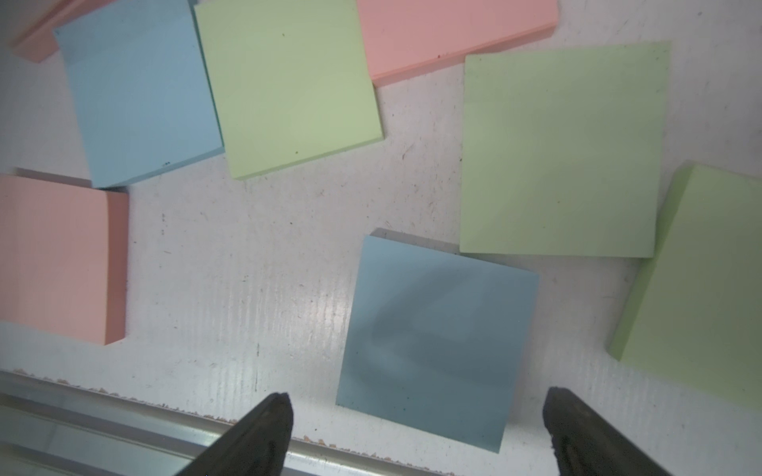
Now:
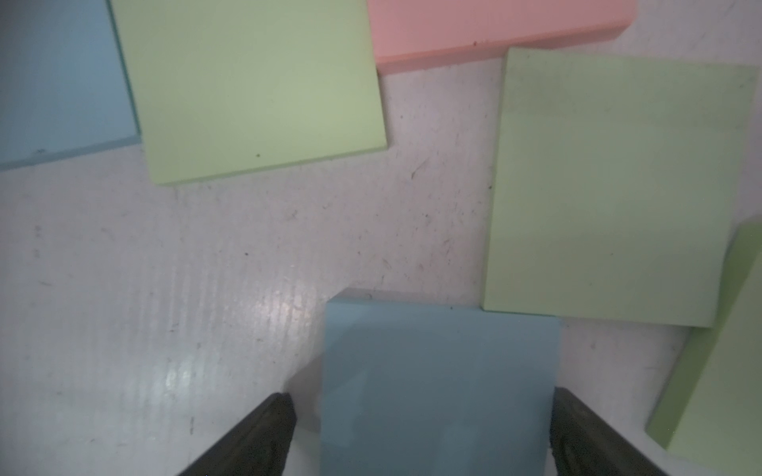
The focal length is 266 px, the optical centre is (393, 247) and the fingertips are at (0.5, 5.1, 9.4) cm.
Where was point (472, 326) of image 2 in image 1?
[460, 269]
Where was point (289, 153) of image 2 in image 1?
[317, 149]
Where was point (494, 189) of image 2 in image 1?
[463, 161]
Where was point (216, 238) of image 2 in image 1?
[271, 213]
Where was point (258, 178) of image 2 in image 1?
[297, 169]
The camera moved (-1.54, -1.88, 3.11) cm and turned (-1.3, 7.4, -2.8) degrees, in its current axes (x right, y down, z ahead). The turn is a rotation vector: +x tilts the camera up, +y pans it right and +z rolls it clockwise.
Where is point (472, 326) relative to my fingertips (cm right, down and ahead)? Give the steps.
Match in image 1: (460, 269)
Lens distortion: small
Without the rotation = (460, 269) rotated by (1.3, -7.4, 2.8) degrees = (423, 265)
Parallax in y = 265 - 326 = -61 px
Pixels from centre = 265 - 247 = 18 px
Depth = (focal length * move down - pixels from centre * move ahead) / parallax = (266 * (-1.88) - 18 * 3.11) / (-61) = (-500.08 - 55.98) / (-61) = -556.06 / (-61) = 9.1 cm
Right of the camera: about 2.7 cm
Down from the camera: about 2.5 cm
Offset = (right, down, depth) - fingertips = (2.7, 2.5, 9.1) - (0.5, 5.1, 9.4) = (2.2, -2.6, -0.3) cm
Would closing now pinch that exact spot? no
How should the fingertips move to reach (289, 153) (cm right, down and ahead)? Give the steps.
Match in image 1: (317, 149)
Lens distortion: small, but non-square pixels can throw off triangulation
Estimated depth: about 8.6 cm
Right of the camera: about -3.4 cm
Down from the camera: about -2.9 cm
Offset = (right, down, depth) - fingertips = (-3.4, -2.9, 8.6) - (0.5, 5.1, 9.4) = (-3.9, -8.0, -0.8) cm
Would closing now pinch that exact spot? no
